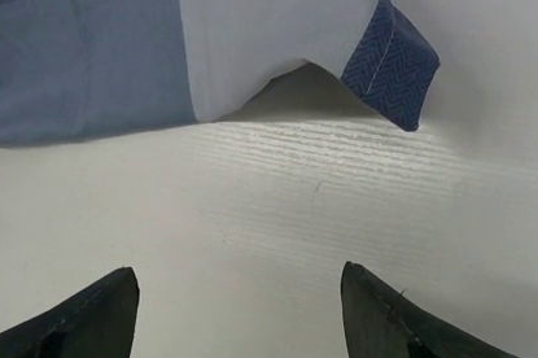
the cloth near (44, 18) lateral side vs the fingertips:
Left
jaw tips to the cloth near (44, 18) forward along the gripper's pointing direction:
0.24m
